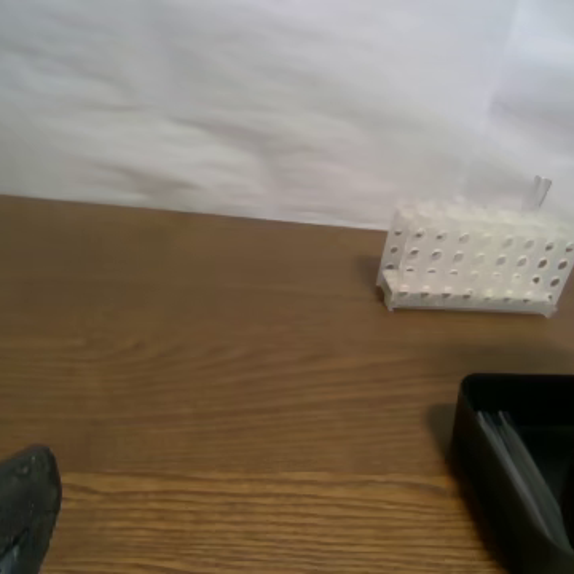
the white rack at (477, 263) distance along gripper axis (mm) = 387
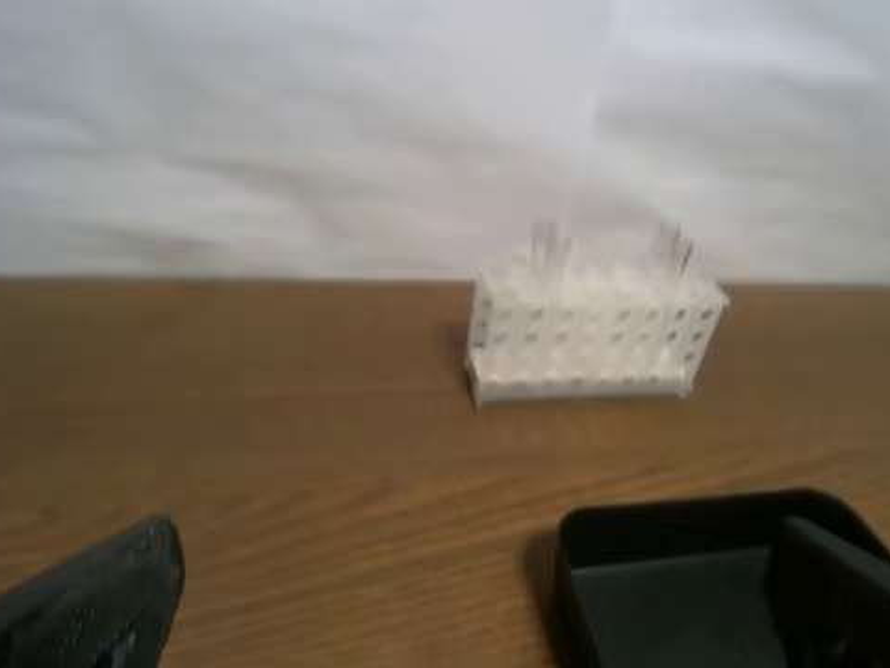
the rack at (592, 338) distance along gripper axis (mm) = 330
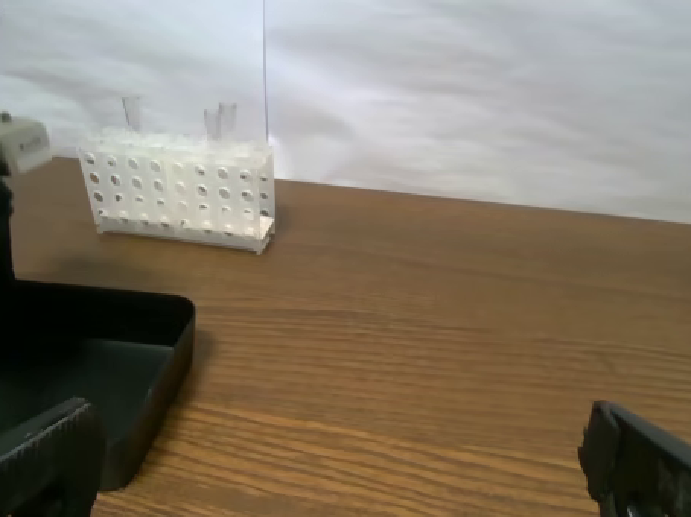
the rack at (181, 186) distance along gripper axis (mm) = 381
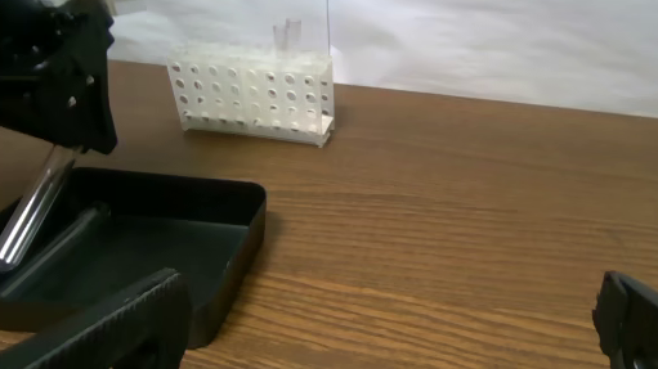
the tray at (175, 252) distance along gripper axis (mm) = 191
